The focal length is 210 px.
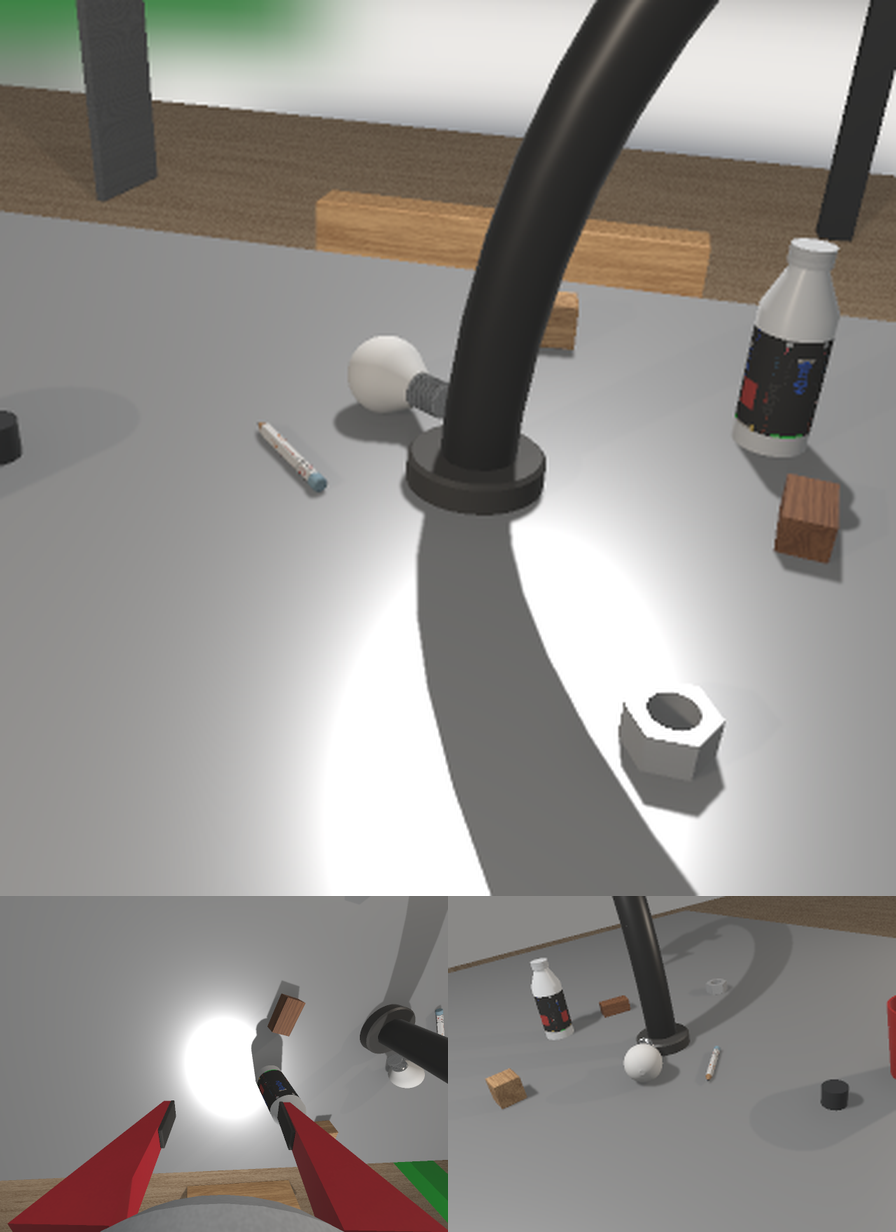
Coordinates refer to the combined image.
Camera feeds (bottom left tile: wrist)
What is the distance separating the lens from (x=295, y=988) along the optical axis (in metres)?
0.324

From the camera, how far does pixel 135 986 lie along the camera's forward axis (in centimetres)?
28.8

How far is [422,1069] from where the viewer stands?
397 mm

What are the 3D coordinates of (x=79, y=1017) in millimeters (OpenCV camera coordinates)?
(-207, -66, 298)

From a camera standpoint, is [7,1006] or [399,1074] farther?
[399,1074]

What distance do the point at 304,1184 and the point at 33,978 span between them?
1.198 ft

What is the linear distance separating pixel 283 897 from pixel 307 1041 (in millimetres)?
220

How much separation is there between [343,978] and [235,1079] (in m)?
0.242

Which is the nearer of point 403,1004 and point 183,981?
point 183,981

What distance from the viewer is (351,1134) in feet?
1.812

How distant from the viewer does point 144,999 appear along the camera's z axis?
29.8cm

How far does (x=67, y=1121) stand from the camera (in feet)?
1.283

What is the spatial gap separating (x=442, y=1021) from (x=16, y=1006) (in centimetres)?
69.5

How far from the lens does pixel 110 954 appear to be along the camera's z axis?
264 millimetres

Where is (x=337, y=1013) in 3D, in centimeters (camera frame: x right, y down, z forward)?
(19.4, -8.7, 35.7)

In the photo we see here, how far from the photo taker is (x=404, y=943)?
313 millimetres

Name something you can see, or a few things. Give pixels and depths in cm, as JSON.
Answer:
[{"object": "bottle", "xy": [276, 1090], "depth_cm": 33.5}, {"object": "block", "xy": [285, 1015], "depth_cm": 31.8}, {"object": "bulb", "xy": [403, 1071], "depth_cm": 39.8}, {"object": "pencil", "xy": [440, 1021], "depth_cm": 38.9}]

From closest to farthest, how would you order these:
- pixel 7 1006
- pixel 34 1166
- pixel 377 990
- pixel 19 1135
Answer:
pixel 7 1006 < pixel 377 990 < pixel 19 1135 < pixel 34 1166
